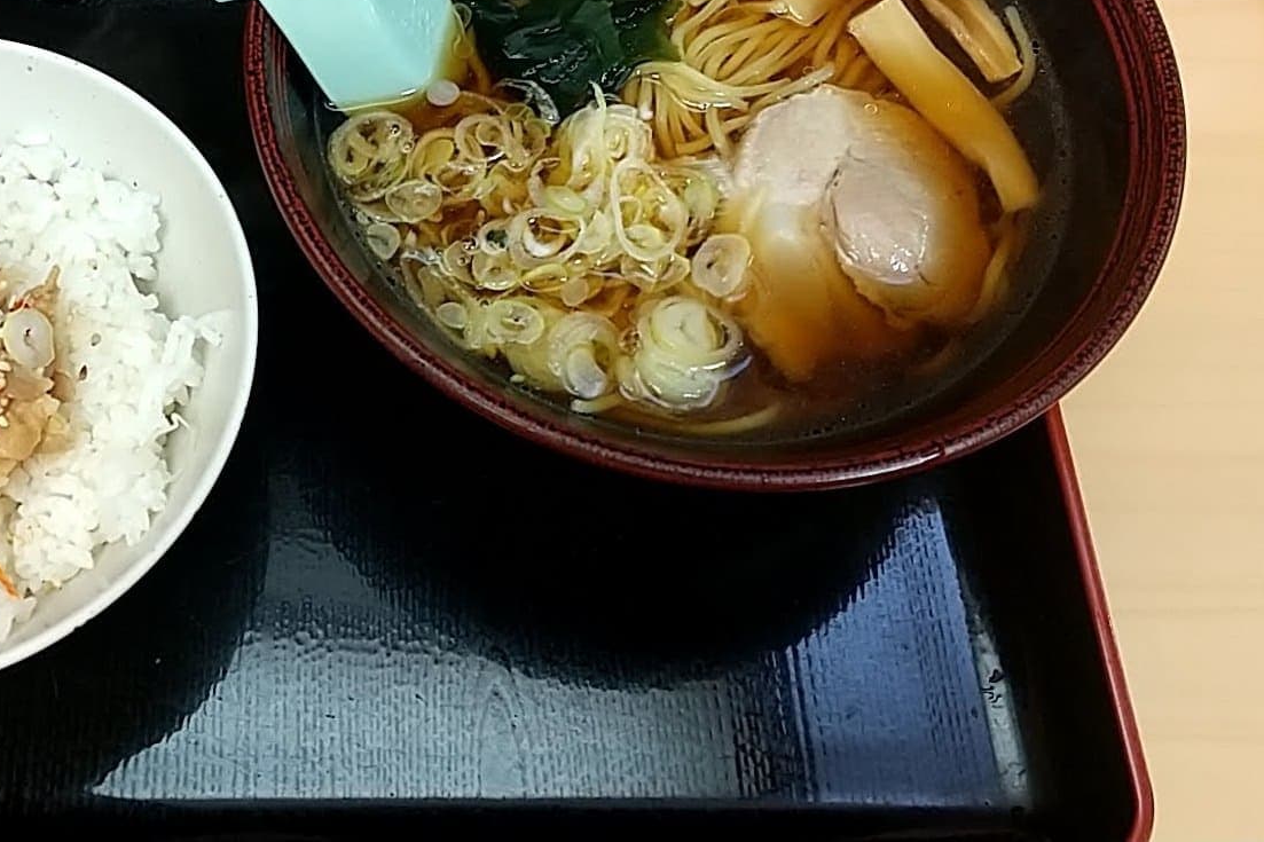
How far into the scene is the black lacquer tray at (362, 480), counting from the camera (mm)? Approximately 558mm.
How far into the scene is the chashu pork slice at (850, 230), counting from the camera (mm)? Approximately 565mm.
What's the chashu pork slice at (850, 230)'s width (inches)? Somewhere near 2.6in.
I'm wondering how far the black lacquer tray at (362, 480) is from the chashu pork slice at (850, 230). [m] Looks like 0.132m.
